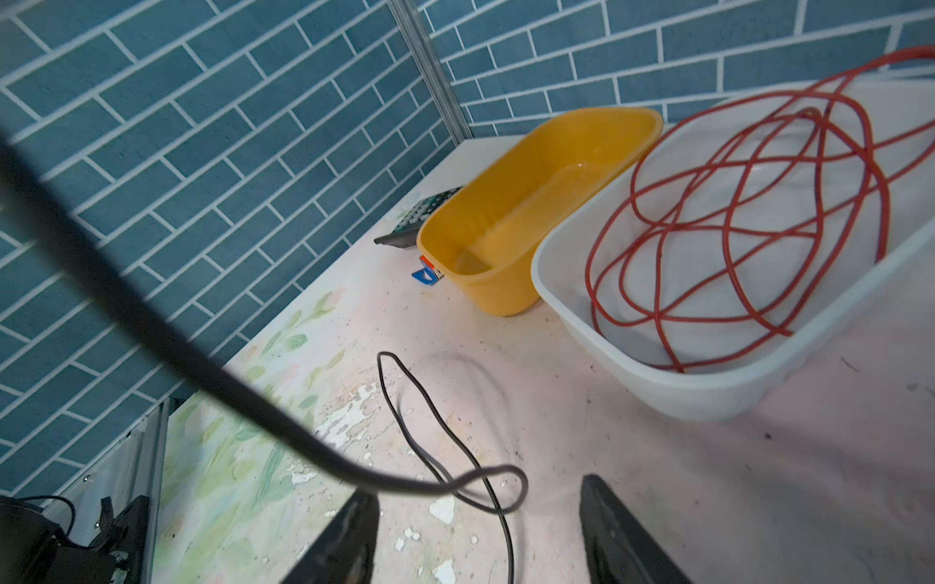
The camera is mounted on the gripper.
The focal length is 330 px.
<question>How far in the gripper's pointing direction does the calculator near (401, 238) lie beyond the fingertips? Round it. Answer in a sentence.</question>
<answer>The calculator near (401, 238) lies ahead of the gripper tips, along the gripper axis, by 40 centimeters.</answer>
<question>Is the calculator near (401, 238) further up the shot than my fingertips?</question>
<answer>Yes.</answer>
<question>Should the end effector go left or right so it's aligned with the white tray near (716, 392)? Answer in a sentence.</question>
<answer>For alignment with the white tray near (716, 392), the direction of travel is right.</answer>
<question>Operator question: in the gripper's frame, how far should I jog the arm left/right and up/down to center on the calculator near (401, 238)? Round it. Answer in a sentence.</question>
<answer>Move the gripper 10 centimeters to the left and 4 centimeters down.</answer>
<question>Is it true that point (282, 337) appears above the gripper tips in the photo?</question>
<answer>Yes.</answer>
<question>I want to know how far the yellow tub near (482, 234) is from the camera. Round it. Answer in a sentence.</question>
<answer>In camera coordinates, the yellow tub near (482, 234) has a depth of 41 centimeters.</answer>
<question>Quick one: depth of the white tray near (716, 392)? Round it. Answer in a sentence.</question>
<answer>In camera coordinates, the white tray near (716, 392) has a depth of 15 centimeters.</answer>
